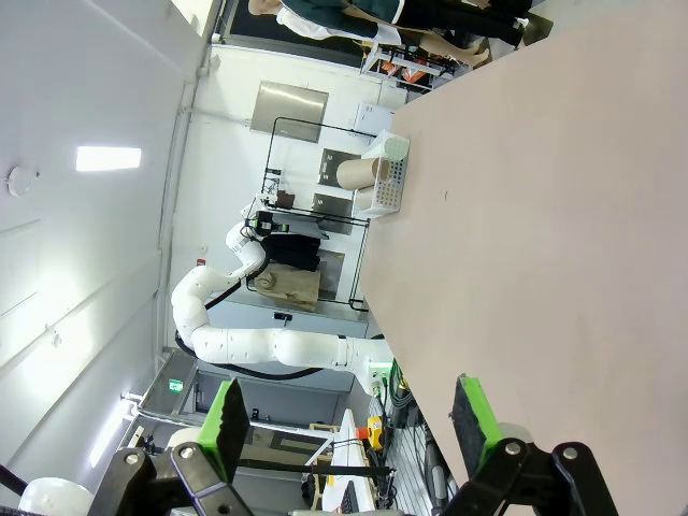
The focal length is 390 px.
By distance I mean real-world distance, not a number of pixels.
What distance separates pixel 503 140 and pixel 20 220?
2.119 metres

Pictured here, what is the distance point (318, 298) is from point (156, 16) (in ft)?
11.168

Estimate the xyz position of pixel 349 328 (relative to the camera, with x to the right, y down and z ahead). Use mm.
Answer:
(36, 618, 4273)

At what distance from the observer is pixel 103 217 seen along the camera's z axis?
2.440 meters

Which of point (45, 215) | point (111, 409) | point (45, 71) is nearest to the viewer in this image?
point (45, 71)

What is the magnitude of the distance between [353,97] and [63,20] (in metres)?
3.049

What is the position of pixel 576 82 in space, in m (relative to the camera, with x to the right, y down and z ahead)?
(0.254, -0.209, 0.343)

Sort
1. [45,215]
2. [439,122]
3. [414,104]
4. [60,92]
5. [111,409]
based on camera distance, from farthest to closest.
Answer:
[111,409], [45,215], [60,92], [414,104], [439,122]

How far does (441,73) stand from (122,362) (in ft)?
12.322

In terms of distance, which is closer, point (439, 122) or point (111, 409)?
point (439, 122)

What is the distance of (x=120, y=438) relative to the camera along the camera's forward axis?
311.3 centimetres

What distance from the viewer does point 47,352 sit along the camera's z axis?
1.873 meters

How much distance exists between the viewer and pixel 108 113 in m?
2.109

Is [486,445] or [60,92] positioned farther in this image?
[60,92]

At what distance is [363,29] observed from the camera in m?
1.897

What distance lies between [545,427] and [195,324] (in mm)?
1237

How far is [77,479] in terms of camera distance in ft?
7.392

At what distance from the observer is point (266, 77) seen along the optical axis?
3.721 metres

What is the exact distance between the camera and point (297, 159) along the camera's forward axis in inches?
158.33

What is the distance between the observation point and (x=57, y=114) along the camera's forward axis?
1570 millimetres

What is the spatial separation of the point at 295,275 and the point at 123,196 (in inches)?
83.58

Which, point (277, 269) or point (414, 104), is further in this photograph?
point (277, 269)

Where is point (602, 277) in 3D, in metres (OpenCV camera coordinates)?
(0.226, 0.005, 0.294)
